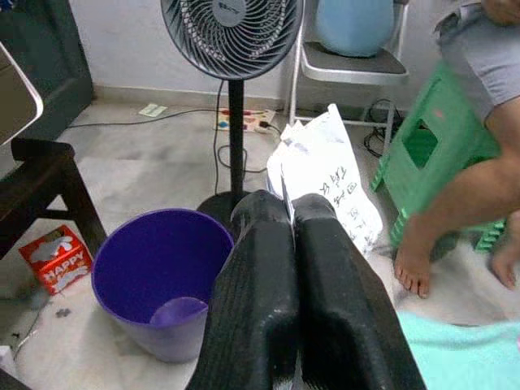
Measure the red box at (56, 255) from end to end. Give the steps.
True size ≈ 14.5 cm
Endpoints: (44, 236), (73, 281)
Size in the image = √((73 - 44)² + (281 - 236)²) = 54 px
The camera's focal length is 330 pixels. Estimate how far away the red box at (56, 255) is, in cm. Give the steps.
Distance from the camera = focal length × true size / size in the image = 330 × 14.5 / 54 = 88.6 cm
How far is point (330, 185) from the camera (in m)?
0.113
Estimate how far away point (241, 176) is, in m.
0.963
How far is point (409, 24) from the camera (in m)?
1.366
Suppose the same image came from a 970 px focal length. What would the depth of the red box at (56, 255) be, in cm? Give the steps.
Distance from the camera = focal length × true size / size in the image = 970 × 14.5 / 54 = 260.5 cm
